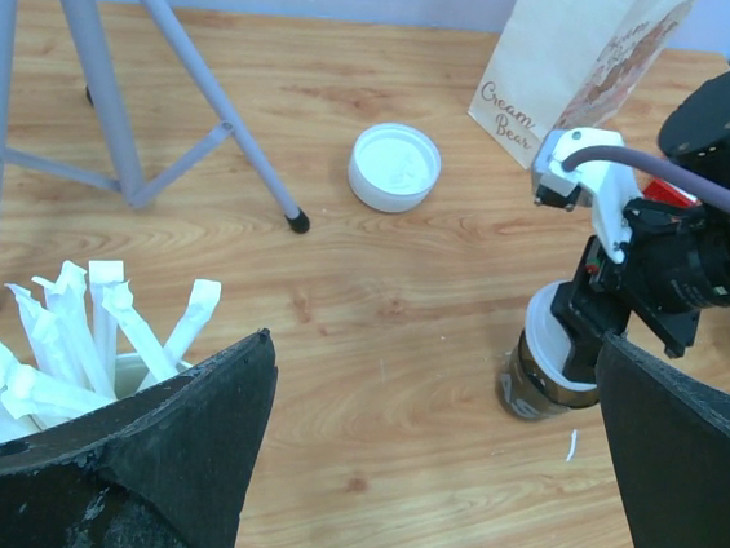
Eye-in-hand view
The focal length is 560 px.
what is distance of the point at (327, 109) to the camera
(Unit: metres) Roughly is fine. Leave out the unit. 0.68
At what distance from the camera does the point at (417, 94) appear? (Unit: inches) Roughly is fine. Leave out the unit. 28
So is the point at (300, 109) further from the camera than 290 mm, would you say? yes
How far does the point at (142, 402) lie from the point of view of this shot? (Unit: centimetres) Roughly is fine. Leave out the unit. 10
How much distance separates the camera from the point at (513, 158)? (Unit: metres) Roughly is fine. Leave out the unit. 0.69
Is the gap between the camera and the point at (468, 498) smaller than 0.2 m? no
